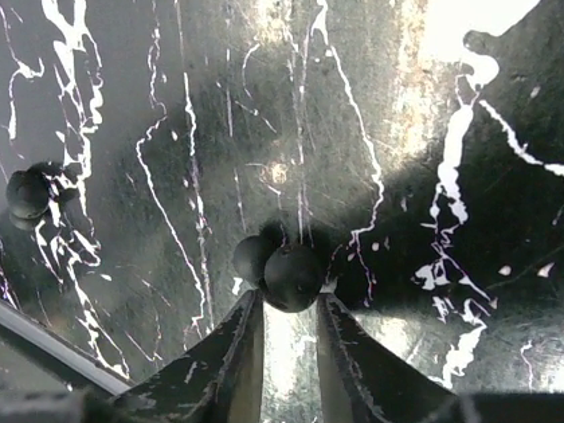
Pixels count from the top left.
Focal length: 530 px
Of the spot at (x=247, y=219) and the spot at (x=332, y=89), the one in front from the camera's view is the spot at (x=332, y=89).
